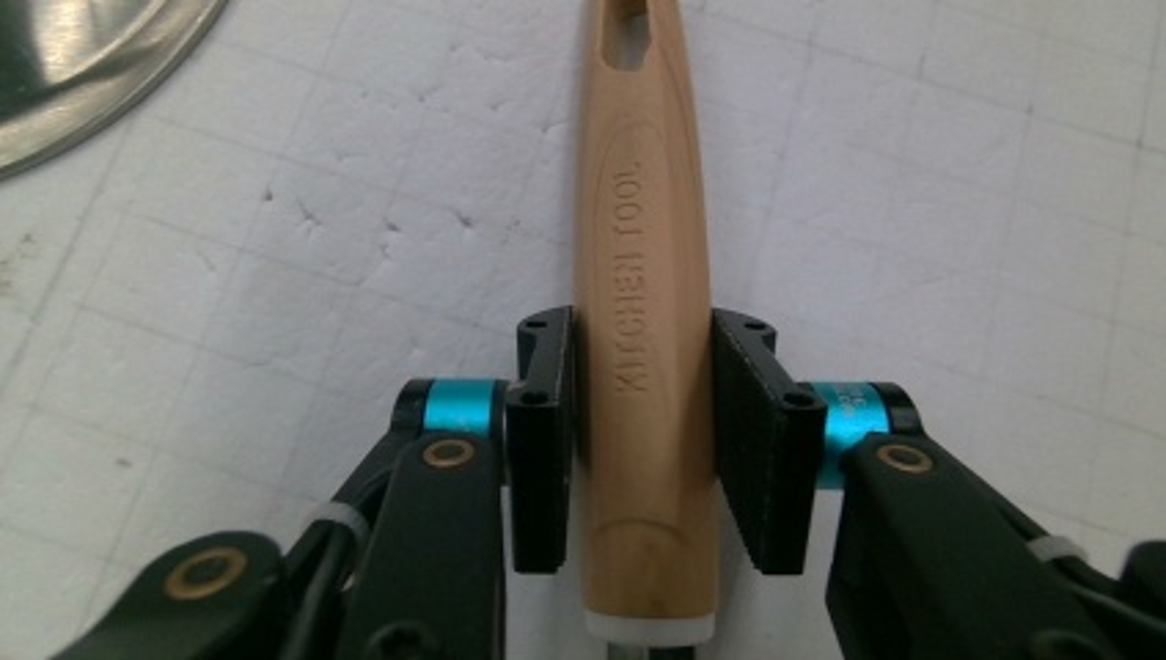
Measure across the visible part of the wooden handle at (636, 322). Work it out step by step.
True size ≈ 1.8 cm
Opposite edges: (582, 324), (708, 321)
Size in the image = √((708 − 582)² + (324 − 321)²) = 126 px
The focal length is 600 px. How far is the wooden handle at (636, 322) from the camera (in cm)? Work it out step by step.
Distance = focal length × true size ÷ size in the image = 600 × 1.8 ÷ 126 = 8.6 cm
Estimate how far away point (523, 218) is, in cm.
11.7
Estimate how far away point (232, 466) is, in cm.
10.7
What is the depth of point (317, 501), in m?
0.106
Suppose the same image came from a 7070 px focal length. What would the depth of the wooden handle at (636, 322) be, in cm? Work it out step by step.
Distance = focal length × true size ÷ size in the image = 7070 × 1.8 ÷ 126 = 101.0 cm
